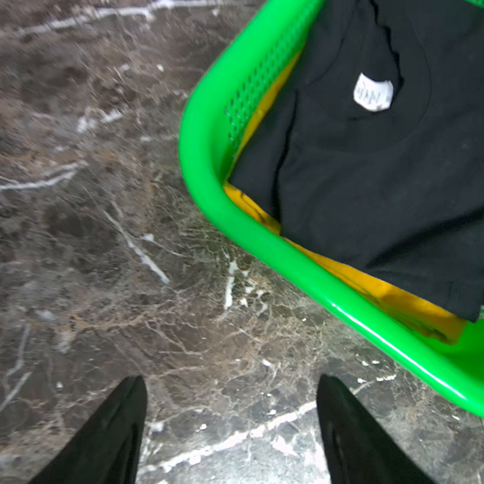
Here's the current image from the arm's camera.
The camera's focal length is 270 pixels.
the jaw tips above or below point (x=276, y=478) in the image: Above.
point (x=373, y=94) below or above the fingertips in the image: Above.
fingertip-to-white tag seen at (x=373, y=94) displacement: 0.112 meters to the right / 0.084 meters up / 0.175 meters forward.
